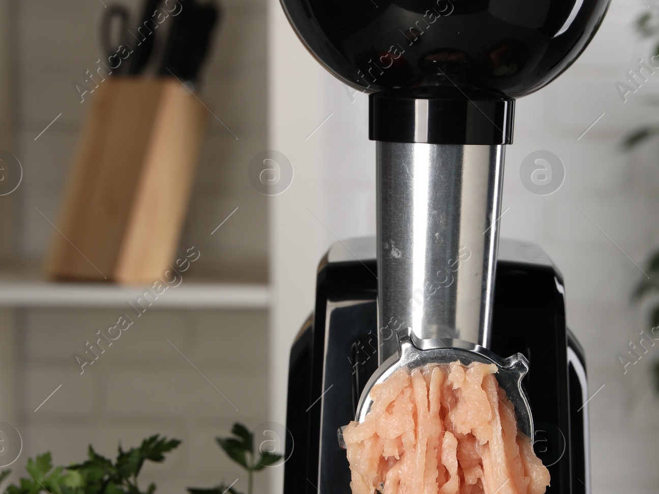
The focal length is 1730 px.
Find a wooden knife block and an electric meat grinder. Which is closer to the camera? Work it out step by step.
Wooden knife block: pixel (128, 183), depth ≈ 176.9 cm
Electric meat grinder: pixel (437, 238), depth ≈ 98.9 cm
Comparison: 98.9 < 176.9
Closer: electric meat grinder
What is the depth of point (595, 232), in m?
1.87
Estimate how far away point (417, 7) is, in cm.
95.0
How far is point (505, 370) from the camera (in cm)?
98.4
